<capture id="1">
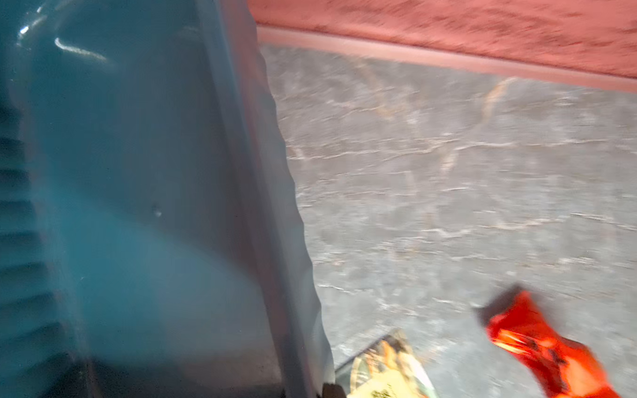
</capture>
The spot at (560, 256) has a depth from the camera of 30 centimetres.
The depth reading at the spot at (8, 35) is 15 centimetres.
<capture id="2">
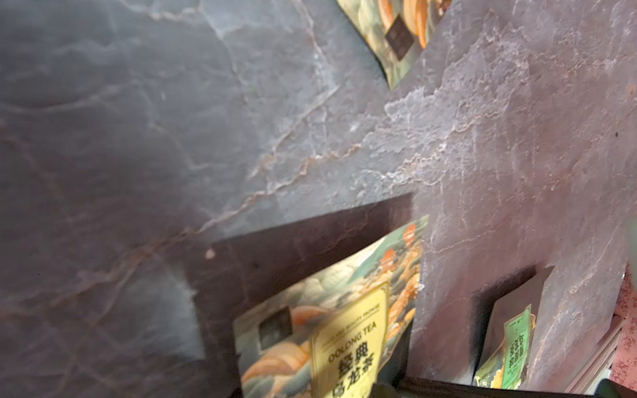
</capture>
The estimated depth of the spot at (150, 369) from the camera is 7 centimetres.
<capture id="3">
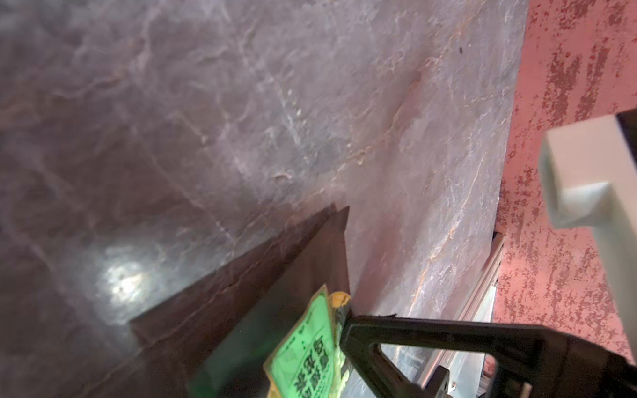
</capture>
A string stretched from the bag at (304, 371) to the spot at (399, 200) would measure 9 centimetres.
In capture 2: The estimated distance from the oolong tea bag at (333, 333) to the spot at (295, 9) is 9 centimetres.
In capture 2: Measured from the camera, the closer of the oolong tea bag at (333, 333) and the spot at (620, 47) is the oolong tea bag at (333, 333).
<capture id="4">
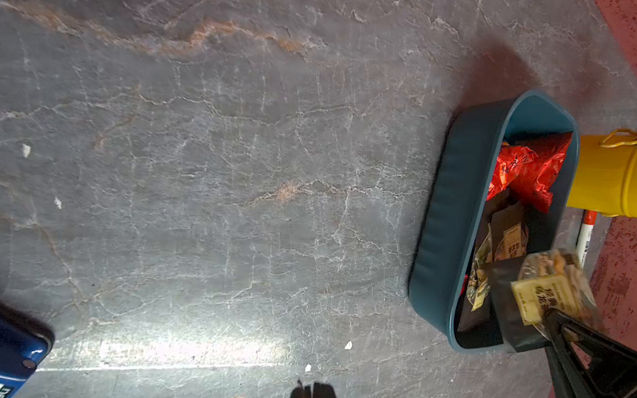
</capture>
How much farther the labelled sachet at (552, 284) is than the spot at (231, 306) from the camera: 5 centimetres.
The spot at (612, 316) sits 65 centimetres from the camera.
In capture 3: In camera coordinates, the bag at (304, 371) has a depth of 11 centimetres.
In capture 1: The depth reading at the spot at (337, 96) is 30 centimetres.
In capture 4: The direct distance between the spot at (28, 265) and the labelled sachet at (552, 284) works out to 40 centimetres.
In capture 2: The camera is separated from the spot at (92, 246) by 6 centimetres.
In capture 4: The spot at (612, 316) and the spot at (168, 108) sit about 88 centimetres from each other.
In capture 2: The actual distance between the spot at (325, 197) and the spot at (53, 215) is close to 7 centimetres.
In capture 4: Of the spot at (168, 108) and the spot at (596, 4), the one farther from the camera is the spot at (596, 4).
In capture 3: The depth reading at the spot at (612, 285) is 11 centimetres.
